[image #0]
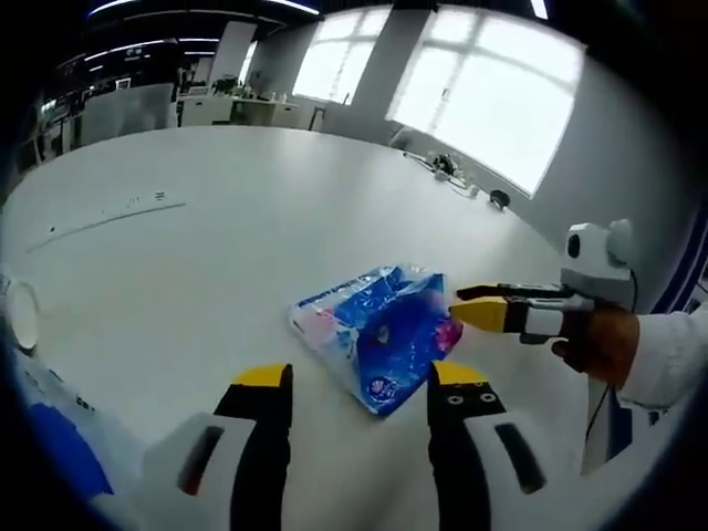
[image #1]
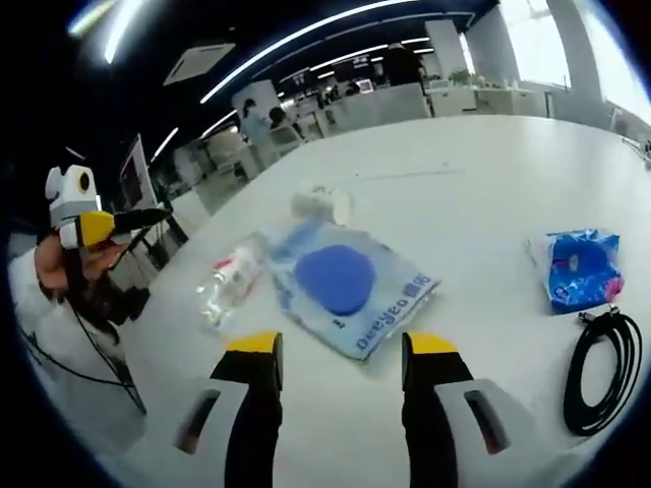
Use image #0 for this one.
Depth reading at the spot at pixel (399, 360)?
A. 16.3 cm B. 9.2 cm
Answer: A.
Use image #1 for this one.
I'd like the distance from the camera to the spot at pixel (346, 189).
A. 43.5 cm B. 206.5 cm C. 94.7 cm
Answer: A.
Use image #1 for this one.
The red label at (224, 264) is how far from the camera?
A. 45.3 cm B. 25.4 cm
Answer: B.
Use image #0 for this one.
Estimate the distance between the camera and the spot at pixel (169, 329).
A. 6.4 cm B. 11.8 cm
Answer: B.
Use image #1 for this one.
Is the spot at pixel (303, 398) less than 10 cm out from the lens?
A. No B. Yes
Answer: A.
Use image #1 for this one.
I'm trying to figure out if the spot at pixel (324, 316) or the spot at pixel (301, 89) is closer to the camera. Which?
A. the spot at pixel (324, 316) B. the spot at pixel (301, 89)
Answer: A.
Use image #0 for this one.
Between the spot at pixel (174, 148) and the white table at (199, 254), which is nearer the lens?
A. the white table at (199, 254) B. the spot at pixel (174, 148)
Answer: A.
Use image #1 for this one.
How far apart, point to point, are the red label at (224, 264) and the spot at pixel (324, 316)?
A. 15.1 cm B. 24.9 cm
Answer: A.
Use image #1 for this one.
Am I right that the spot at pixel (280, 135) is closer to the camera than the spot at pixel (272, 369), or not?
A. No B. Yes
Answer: A.
